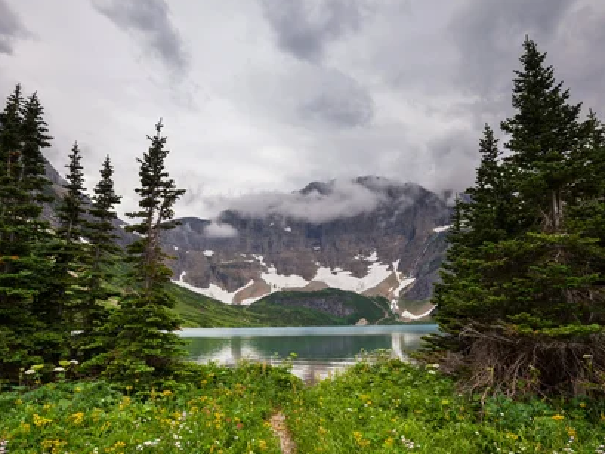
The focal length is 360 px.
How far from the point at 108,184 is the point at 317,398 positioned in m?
15.4

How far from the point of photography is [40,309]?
16207 millimetres

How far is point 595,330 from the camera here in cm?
905

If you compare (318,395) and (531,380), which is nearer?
(531,380)

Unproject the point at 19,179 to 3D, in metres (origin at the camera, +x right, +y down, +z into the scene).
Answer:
(-12.52, -2.04, 16.26)

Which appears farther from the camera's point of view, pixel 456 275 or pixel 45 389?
pixel 456 275

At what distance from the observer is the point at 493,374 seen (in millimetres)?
10837

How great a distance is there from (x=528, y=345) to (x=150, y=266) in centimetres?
1428

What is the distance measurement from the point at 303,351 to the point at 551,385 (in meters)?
65.8

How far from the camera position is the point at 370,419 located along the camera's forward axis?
9607mm

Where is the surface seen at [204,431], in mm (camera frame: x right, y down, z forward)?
(-2413, 5122, 8728)

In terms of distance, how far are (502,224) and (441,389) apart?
9238 mm

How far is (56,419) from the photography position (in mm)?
8478

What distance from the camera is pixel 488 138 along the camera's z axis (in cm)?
2255

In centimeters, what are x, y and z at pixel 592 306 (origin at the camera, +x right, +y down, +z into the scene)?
(875, 243, 1039)

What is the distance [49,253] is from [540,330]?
65.6ft

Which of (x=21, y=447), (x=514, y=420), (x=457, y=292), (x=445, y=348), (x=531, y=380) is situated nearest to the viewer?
(x=21, y=447)

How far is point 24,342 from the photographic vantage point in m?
13.5

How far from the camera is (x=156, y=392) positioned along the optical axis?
12426 mm

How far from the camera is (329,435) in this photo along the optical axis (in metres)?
8.64

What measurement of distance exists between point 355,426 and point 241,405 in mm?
4415

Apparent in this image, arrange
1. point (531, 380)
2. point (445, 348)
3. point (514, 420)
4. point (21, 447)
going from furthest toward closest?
point (445, 348) → point (531, 380) → point (514, 420) → point (21, 447)

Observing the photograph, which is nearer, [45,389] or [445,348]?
[45,389]
